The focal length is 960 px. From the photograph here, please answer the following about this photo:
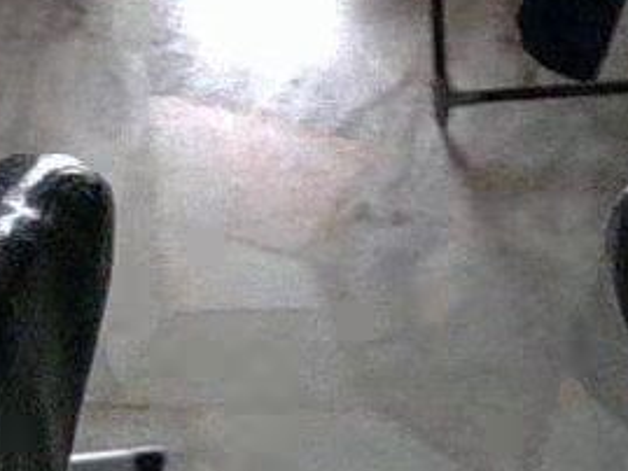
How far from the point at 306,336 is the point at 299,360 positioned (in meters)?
0.028

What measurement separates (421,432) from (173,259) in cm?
33.7

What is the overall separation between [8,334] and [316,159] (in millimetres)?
1077

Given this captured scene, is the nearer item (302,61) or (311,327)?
(311,327)

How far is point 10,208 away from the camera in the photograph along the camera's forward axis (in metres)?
0.082

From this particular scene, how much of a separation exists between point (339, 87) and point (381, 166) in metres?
0.161

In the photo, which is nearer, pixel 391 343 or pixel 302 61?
pixel 391 343

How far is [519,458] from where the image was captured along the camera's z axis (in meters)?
0.871

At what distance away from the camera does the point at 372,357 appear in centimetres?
94.4

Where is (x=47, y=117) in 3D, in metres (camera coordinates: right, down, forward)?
(-0.353, -0.157, 1.251)

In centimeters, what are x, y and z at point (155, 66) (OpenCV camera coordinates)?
(-22.0, -23.5, 130.2)

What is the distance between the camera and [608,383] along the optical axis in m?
0.904

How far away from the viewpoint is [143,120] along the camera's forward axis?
48.24 inches

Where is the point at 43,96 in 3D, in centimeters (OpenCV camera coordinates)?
(-37.0, -19.0, 128.4)

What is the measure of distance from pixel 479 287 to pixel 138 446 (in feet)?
1.216

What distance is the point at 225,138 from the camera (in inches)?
46.56

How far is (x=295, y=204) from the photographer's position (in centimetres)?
109.2

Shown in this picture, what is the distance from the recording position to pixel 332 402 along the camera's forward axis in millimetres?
919

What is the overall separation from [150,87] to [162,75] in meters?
0.026

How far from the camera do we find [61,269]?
8.3 centimetres
